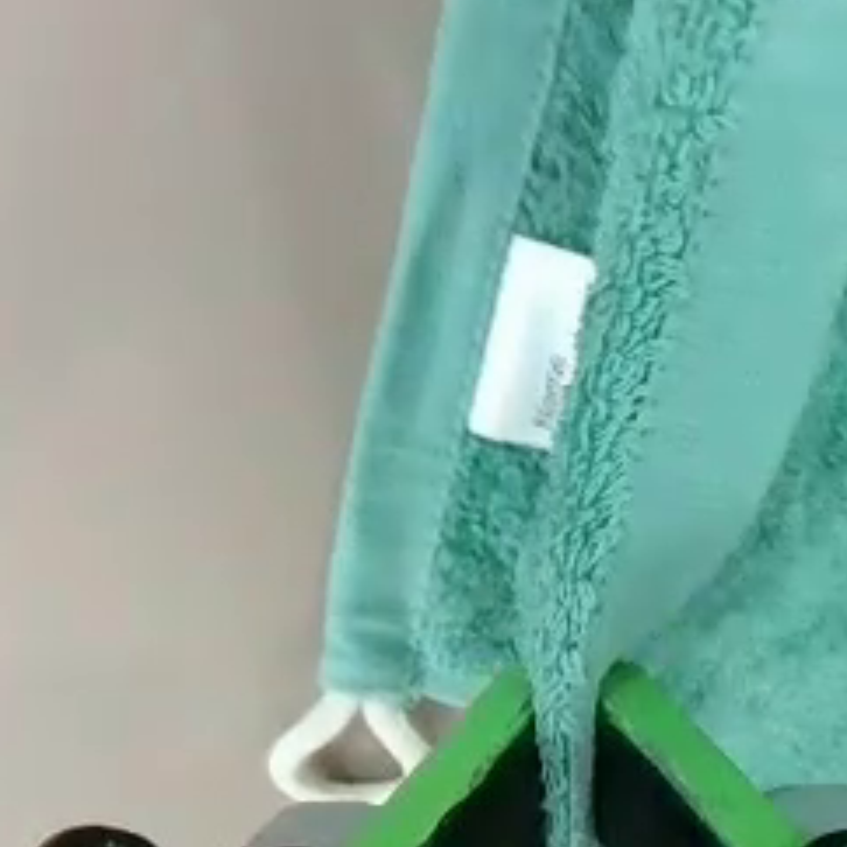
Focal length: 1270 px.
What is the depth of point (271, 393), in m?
0.20
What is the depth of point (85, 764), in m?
0.23
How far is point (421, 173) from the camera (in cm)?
17.7
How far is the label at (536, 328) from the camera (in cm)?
19.1
